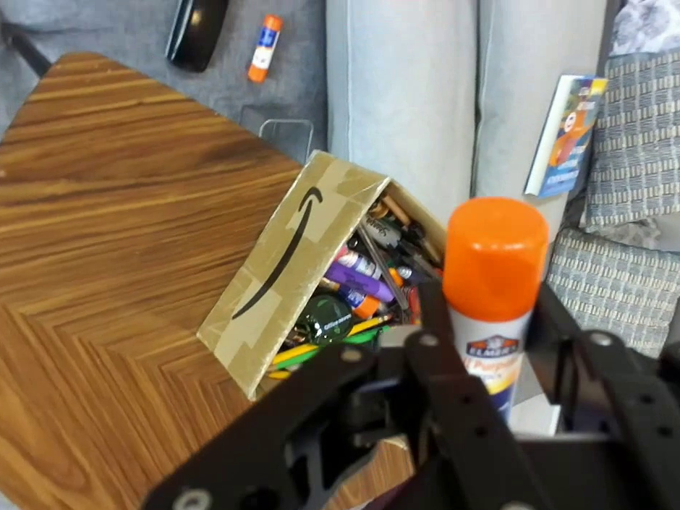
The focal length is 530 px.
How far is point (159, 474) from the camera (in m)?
0.492
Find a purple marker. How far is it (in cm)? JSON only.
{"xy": [357, 280], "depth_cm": 47.5}
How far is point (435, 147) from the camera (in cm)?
105.0
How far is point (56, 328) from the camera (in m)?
0.391
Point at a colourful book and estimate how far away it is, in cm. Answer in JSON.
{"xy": [567, 137], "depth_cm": 119.8}
